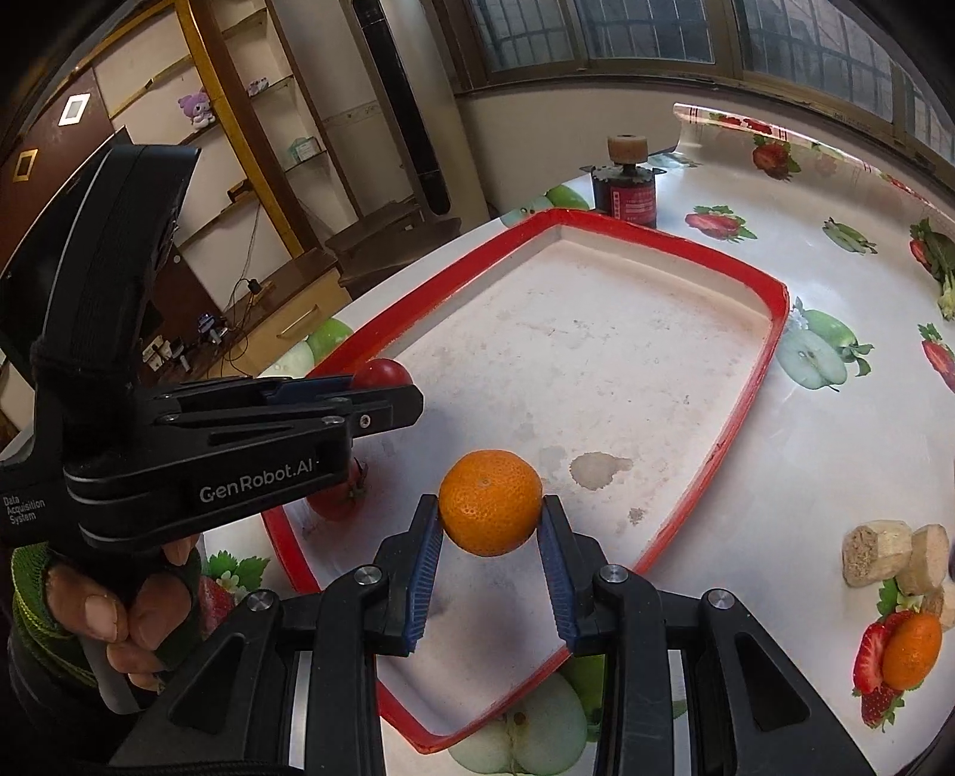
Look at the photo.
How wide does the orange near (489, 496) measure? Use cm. 3.2 centimetres
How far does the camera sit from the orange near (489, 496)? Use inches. 4.2 inches
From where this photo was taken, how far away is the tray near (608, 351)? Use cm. 20.1 centimetres
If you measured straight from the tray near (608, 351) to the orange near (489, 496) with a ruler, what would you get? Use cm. 13.1 centimetres
